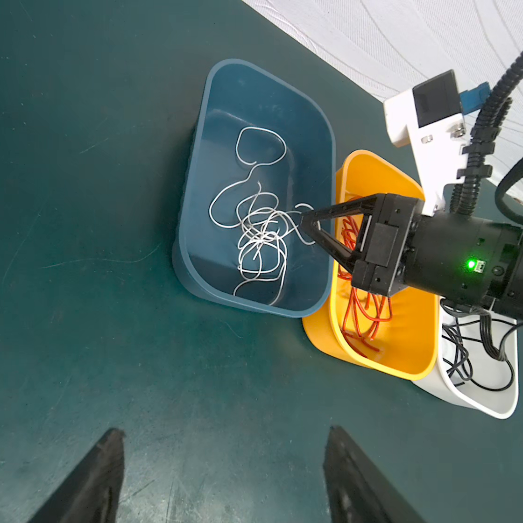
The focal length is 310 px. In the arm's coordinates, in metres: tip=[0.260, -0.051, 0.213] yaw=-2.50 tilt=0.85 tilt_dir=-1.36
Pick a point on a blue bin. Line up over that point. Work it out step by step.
Blue bin: at (248, 98)
Spot straight below the gripper: (124, 396)
Offset right in the image ≈ 0.106 m
Offset up in the image ≈ 0.301 m
Image right, in the arm's axes = (cos(yaw), sin(yaw)) = (cos(-2.50), sin(-2.50)) = (-0.801, -0.598)
Image up, in the arm's axes = (-sin(yaw), cos(yaw)) = (0.598, -0.801)
Move = offset right · image right + offset up · image up = 0.106 · (-0.801, -0.598) + 0.301 · (0.598, -0.801) = (0.095, -0.304) m
Goal = tip + move = (0.260, -0.051) + (0.095, -0.304) = (0.355, -0.355) m
Length of the move = √(0.095² + (-0.304)²) = 0.318 m
Already lined up (within 0.02 m)? 0.318 ≥ 0.02, so no
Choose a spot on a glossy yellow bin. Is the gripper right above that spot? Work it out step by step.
Glossy yellow bin: at (404, 341)
Spot straight below the gripper: (124, 396)
Offset right in the image ≈ 0.333 m
Offset up in the image ≈ 0.051 m
Image right, in the arm's axes = (cos(yaw), sin(yaw)) = (cos(-2.50), sin(-2.50)) = (-0.801, -0.598)
Image up, in the arm's axes = (-sin(yaw), cos(yaw)) = (0.598, -0.801)
Move = offset right · image right + offset up · image up = 0.333 · (-0.801, -0.598) + 0.051 · (0.598, -0.801) = (-0.236, -0.240) m
Goal = tip + move = (0.260, -0.051) + (-0.236, -0.240) = (0.024, -0.291) m
Length of the move = √((-0.236)² + (-0.240)²) = 0.337 m
Lined up (within 0.02 m)? 0.337 ≥ 0.02, so no
